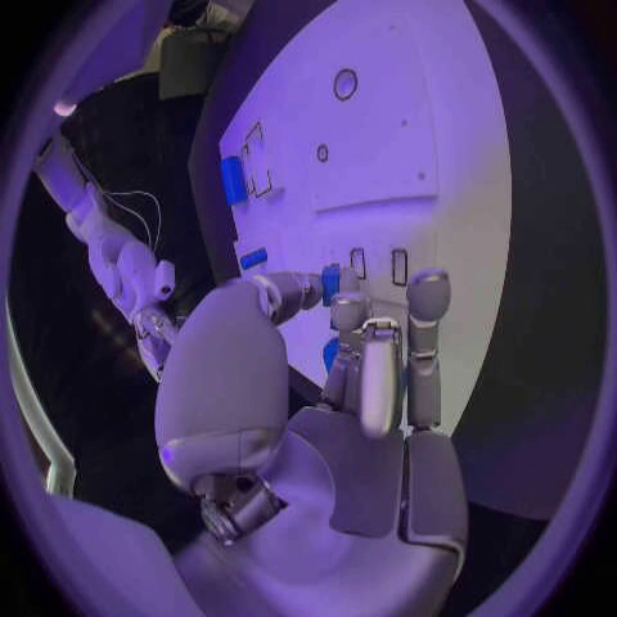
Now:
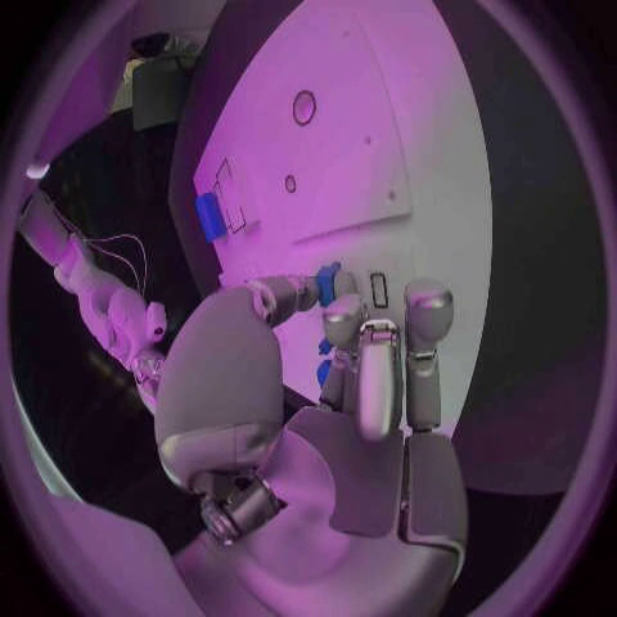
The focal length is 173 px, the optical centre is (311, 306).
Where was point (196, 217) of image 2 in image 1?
[216, 183]
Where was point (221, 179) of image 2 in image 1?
[251, 142]
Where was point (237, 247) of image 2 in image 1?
[257, 214]
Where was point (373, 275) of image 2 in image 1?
[395, 251]
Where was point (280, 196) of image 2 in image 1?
[311, 164]
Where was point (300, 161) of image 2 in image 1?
[335, 133]
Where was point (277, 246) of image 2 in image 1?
[300, 214]
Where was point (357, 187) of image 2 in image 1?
[390, 164]
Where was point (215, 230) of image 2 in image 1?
[236, 194]
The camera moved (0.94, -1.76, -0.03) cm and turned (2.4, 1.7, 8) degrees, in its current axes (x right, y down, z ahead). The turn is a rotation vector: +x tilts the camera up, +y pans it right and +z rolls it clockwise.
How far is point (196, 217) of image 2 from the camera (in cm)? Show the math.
In image 1: (216, 183)
Lens distortion: too large to triangulate
Estimated depth ≈ 33.2 cm
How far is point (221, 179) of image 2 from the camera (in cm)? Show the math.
In image 1: (251, 142)
Lens distortion: too large to triangulate
Estimated depth ≈ 17.7 cm
